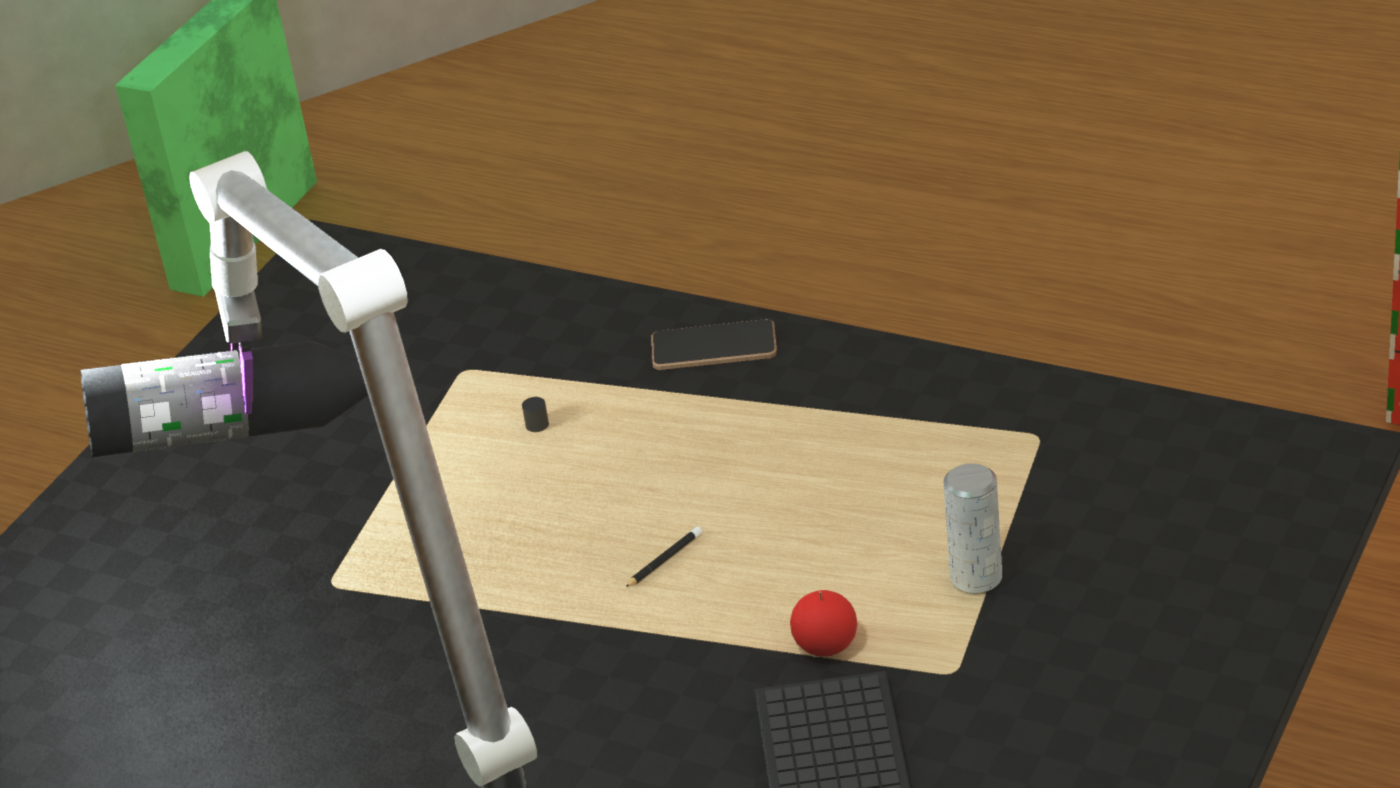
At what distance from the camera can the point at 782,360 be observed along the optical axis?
3.23 m

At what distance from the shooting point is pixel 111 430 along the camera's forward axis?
280.5 centimetres

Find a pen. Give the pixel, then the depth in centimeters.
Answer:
[665, 556], 296.8 centimeters

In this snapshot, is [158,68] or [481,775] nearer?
[481,775]

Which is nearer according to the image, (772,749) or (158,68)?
(772,749)

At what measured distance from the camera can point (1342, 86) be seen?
16.442ft

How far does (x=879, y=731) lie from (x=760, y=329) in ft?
2.26

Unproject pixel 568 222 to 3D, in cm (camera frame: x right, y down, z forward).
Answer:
(-22.8, -29.7, 492.9)

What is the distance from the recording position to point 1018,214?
15.755 feet

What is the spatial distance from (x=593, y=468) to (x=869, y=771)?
1.914 feet

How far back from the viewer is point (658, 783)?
8.912 feet

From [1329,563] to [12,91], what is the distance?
297.3 cm

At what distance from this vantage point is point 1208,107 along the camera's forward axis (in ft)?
16.42

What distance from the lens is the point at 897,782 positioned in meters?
2.66

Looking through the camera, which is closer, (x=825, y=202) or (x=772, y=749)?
(x=772, y=749)

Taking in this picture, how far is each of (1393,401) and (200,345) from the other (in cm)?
183.5

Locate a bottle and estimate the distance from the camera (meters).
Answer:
[217,397], 2.825 meters

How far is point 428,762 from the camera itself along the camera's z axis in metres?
2.77

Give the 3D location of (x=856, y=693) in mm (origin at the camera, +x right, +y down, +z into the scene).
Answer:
(152, 291, 2761)
